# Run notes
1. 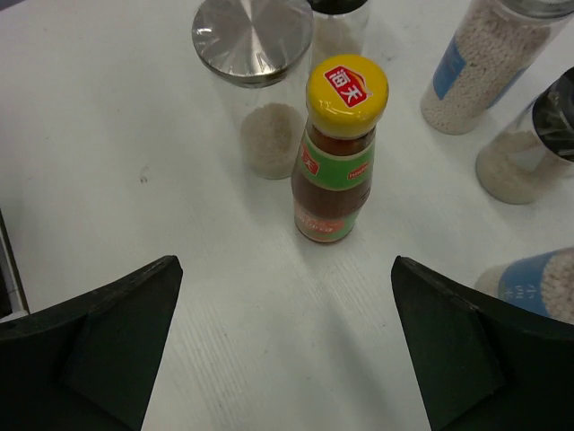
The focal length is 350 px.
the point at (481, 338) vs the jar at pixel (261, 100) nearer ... point at (481, 338)
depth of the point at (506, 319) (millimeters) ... 79
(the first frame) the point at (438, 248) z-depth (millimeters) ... 302
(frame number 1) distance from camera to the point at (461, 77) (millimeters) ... 266
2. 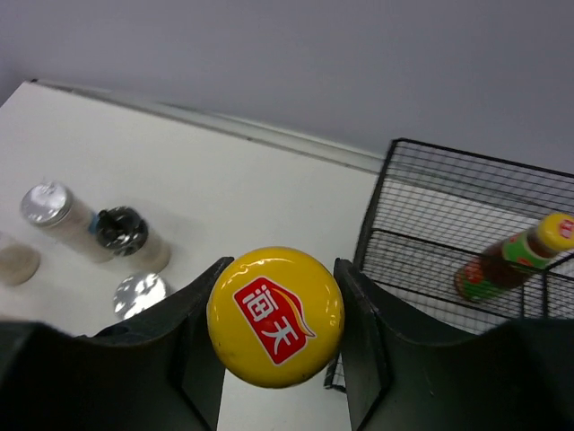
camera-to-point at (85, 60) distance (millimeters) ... 657
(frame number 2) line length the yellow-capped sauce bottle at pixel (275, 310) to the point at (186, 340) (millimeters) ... 23
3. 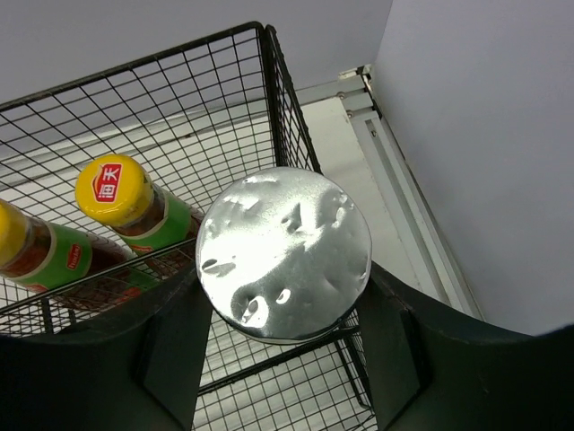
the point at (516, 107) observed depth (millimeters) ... 261
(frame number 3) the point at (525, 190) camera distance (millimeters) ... 277
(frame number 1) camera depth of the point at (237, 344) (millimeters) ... 289
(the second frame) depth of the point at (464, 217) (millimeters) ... 559
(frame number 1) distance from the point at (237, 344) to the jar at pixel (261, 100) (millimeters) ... 193
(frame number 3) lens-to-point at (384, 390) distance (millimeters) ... 102
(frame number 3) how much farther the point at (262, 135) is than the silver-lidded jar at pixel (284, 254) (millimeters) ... 311
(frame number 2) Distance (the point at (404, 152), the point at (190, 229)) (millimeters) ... 373
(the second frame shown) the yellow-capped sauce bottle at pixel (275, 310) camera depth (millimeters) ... 90
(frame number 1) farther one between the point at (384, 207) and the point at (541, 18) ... point at (384, 207)
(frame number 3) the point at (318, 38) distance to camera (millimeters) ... 399
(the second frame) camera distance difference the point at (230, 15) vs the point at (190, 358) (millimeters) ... 383
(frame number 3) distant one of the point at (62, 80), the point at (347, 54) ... point at (347, 54)
